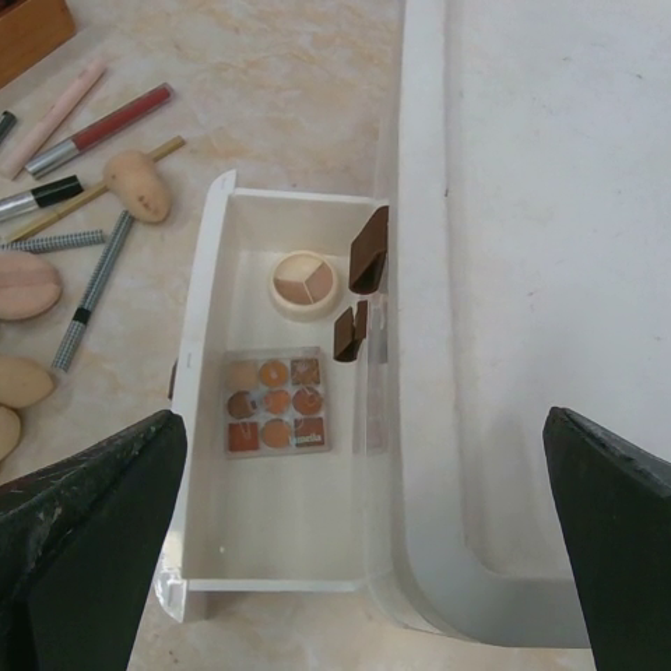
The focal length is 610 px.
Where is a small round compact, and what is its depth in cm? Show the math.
Position in the image: (304, 280)
Opposite edges: (306, 250), (306, 320)
Apparent span = 320 - 250 = 70 px
Actual span: about 5.2 cm
Distance = focal length * actual span / apparent span = 610 * 5.2 / 70 = 45.3 cm
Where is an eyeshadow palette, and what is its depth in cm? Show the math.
Position in the image: (274, 385)
Opposite edges: (271, 351), (278, 454)
Apparent span = sqrt((278 - 271)^2 + (454 - 351)^2) = 103 px
Actual span: about 7.0 cm
Distance = focal length * actual span / apparent span = 610 * 7.0 / 103 = 41.5 cm
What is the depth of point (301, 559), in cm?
37.3
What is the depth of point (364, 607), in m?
0.368
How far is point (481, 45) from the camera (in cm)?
23.2
